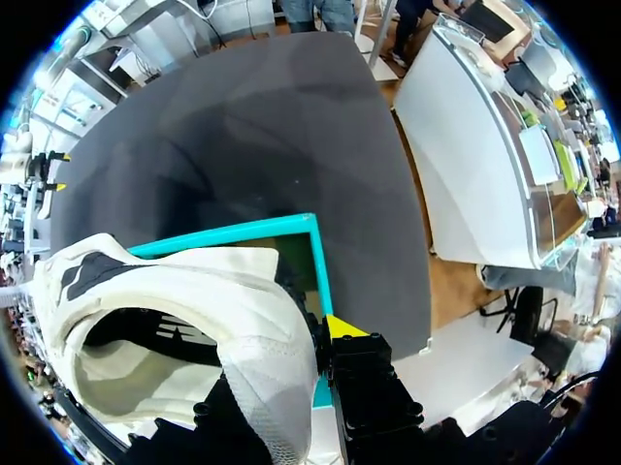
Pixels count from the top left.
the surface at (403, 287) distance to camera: 0.388 meters
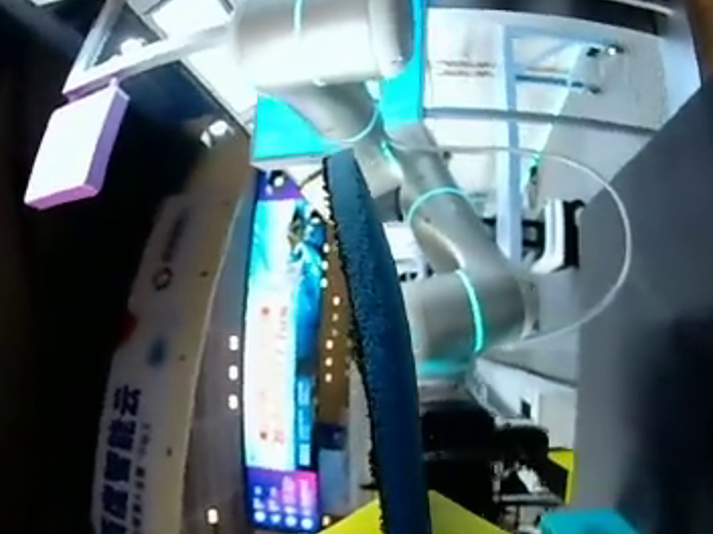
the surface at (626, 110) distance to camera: 2.083 meters
